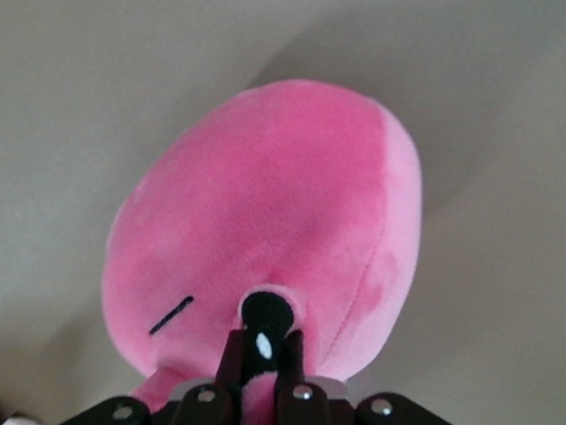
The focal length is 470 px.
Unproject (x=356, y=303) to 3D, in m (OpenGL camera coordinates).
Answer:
(0.027, -0.033, -0.175)

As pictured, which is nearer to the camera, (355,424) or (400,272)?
(355,424)

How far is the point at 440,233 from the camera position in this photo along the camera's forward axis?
34.4cm

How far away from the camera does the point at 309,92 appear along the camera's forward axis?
0.680ft

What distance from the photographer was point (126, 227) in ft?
0.636

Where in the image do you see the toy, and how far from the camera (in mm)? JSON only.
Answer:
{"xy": [270, 208], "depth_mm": 175}

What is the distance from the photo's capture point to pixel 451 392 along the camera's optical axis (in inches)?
16.11

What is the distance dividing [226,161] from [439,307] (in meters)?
0.254

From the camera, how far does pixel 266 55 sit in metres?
0.296

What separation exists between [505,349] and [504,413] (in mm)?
71

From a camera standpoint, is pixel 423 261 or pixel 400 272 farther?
pixel 423 261

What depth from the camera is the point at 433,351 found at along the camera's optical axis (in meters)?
0.391

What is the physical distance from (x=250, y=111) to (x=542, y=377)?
355 millimetres

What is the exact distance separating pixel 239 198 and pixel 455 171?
0.200m

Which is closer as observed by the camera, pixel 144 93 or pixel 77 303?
pixel 144 93

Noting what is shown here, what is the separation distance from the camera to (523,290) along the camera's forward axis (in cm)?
36.1

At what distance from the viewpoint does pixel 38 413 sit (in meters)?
0.442

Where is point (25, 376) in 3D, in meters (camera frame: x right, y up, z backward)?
(-0.225, -0.143, -0.424)
